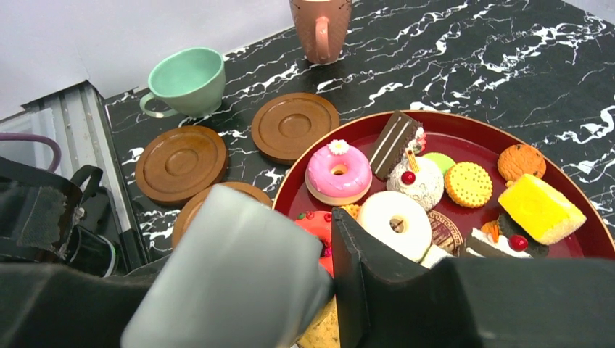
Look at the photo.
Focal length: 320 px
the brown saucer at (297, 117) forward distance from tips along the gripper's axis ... 9.1 inches
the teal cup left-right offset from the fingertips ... 6.0 inches left
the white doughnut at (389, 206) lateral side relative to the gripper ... right
